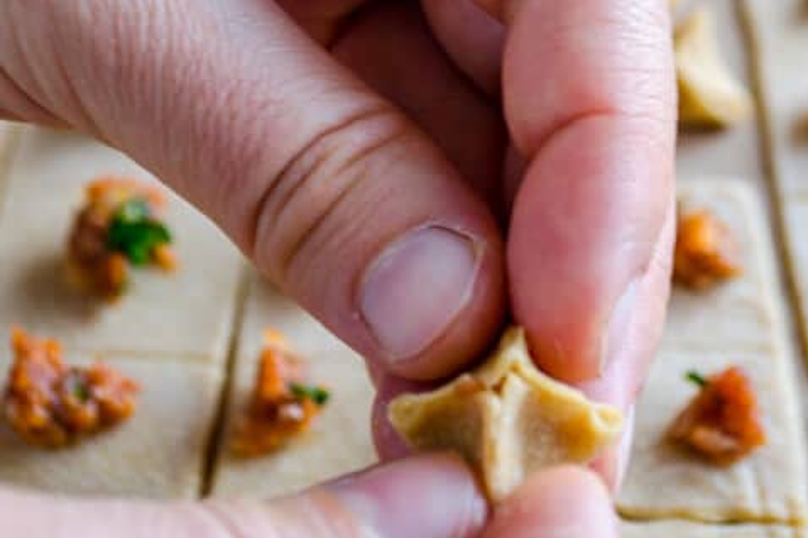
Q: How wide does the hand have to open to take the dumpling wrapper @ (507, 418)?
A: 1.0 in.
